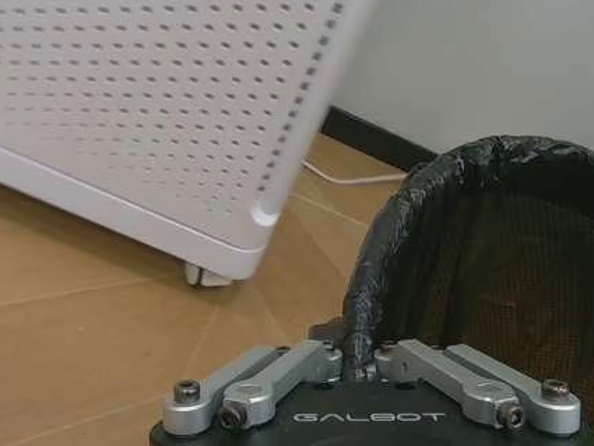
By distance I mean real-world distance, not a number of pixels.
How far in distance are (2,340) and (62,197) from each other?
0.157 meters

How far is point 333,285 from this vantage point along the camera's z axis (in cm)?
73.3

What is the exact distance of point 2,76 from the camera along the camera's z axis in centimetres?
52.8

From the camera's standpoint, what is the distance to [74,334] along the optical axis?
1.707 feet

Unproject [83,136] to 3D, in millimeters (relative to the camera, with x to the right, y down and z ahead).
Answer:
(-208, -84, 544)

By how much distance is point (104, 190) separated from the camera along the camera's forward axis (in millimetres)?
572

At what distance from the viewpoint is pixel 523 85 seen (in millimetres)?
902

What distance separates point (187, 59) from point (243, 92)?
0.056 m

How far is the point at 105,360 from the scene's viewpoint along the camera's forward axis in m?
0.514

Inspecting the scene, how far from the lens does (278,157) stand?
0.516 meters

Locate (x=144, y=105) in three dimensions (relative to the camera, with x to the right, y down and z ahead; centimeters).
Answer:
(-14.1, -10.9, 51.5)

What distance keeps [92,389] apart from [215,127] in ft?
0.831

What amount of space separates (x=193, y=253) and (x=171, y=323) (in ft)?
0.246

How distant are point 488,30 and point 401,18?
14.4 cm

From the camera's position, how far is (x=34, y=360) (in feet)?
1.587

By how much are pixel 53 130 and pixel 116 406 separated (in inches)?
10.56

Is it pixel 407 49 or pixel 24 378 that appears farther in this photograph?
pixel 407 49

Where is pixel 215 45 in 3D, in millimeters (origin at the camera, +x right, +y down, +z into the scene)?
(-70, -153, 475)

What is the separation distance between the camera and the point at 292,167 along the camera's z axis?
517 millimetres

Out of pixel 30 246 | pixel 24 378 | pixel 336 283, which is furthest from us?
pixel 336 283

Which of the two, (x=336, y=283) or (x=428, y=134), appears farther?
(x=428, y=134)

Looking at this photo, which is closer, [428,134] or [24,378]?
[24,378]

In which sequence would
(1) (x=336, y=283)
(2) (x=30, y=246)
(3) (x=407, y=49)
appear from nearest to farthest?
(2) (x=30, y=246) < (1) (x=336, y=283) < (3) (x=407, y=49)
